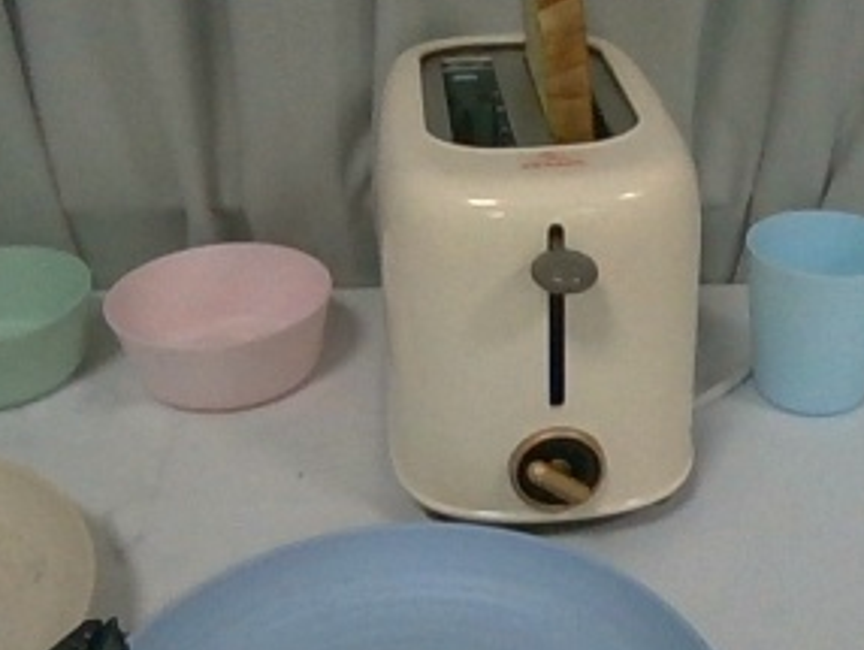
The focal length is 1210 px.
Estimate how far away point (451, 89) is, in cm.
56.6
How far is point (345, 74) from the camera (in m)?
0.63
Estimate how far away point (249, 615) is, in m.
0.46
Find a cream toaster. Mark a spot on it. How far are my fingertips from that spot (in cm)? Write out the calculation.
Where the fingertips would meet: at (563, 627), depth: about 10.0 cm
Cream toaster: at (539, 258), depth: about 45.1 cm
Ahead = object depth - fingertip depth = 45.1 - 10.0 = 35.1 cm
Right of the fingertips: about 1.8 cm
Down from the fingertips: about -5.9 cm
Distance = sqrt(ahead^2 + right^2 + down^2) = sqrt(35.1^2 + 1.8^2 + (-5.9)^2) = 35.6 cm
